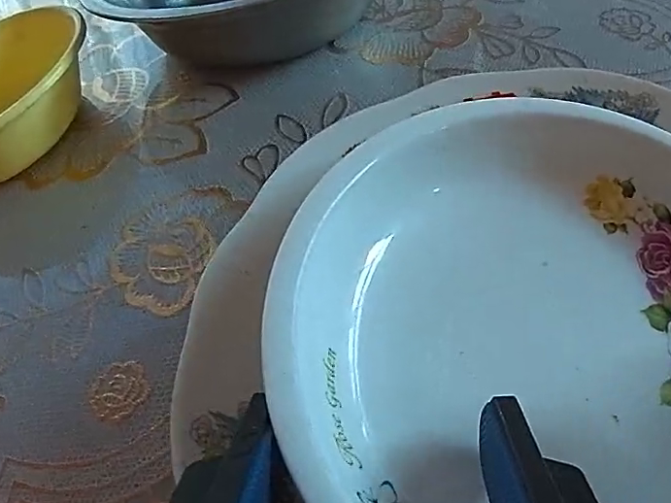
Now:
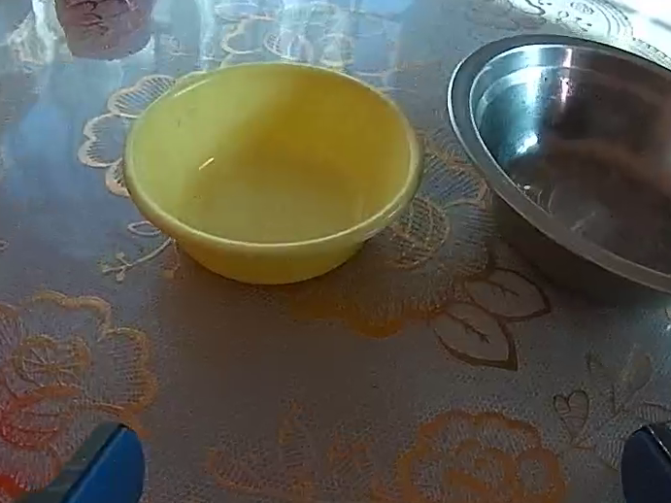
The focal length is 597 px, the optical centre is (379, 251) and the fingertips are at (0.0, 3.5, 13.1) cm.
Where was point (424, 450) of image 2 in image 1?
[131, 240]
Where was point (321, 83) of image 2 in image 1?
[20, 24]
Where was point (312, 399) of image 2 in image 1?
[44, 241]
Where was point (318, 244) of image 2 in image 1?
[0, 119]
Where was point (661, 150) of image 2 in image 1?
out of view
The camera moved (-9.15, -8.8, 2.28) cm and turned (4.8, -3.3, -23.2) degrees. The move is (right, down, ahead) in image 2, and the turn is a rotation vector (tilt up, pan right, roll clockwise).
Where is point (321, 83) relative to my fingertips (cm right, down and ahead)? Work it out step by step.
Match in image 1: (20, 24)
Lens distortion: too large to triangulate
Depth: about 25.8 cm
Right of the camera: about -2.6 cm
Down from the camera: about -7.5 cm
Offset = (right, down, depth) - fingertips = (-2.6, -7.5, 25.8) - (0.0, 3.5, 13.1) = (-2.6, -11.0, 12.7) cm
Between the fingers? no
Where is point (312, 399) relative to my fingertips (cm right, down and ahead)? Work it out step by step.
Match in image 1: (44, 241)
Lens distortion: too large to triangulate
Depth: about 20.0 cm
Right of the camera: about -2.3 cm
Down from the camera: about 5.1 cm
Offset = (right, down, depth) - fingertips = (-2.3, 5.1, 20.0) - (0.0, 3.5, 13.1) = (-2.3, 1.6, 6.9) cm
Between the fingers? no
